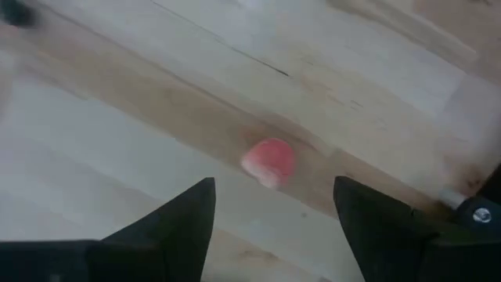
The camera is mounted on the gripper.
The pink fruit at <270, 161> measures three centimetres across.
